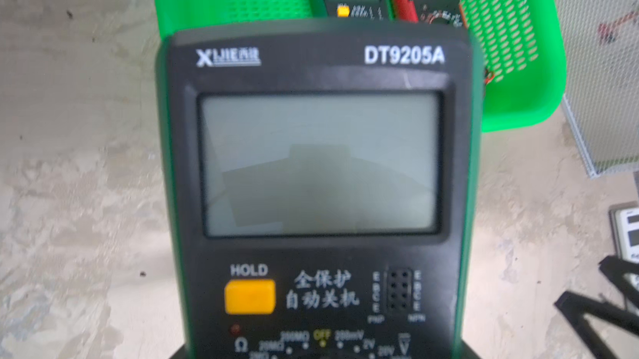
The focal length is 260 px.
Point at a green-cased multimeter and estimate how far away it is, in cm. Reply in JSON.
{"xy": [321, 119], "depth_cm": 6.5}
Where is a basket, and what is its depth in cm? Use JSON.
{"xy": [506, 2], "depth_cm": 29.0}
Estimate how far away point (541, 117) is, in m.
0.252
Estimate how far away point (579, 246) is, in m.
0.387
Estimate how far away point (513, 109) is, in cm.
27.3
